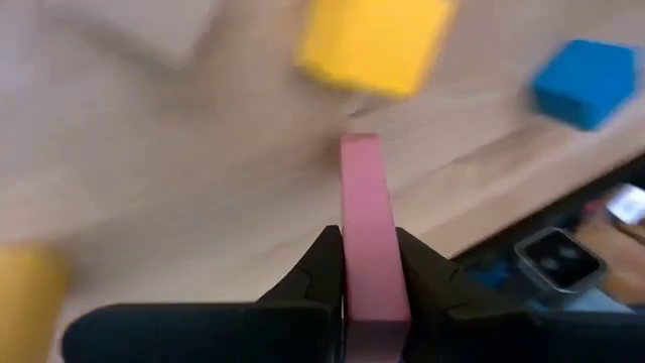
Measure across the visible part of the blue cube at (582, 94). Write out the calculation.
Real size ≈ 4.2 cm
Endpoints: (577, 128), (590, 41)
Apparent size = √((590 - 577)² + (128 - 41)²) = 88 px
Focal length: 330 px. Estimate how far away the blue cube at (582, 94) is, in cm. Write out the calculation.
Depth = focal length · real size / apparent size = 330 · 4.2 / 88 = 15.8 cm
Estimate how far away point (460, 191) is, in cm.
20.8
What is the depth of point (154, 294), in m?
0.144
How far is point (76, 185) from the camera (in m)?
0.106
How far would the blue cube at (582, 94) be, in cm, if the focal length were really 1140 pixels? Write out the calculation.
Depth = focal length · real size / apparent size = 1140 · 4.2 / 88 = 54.4 cm
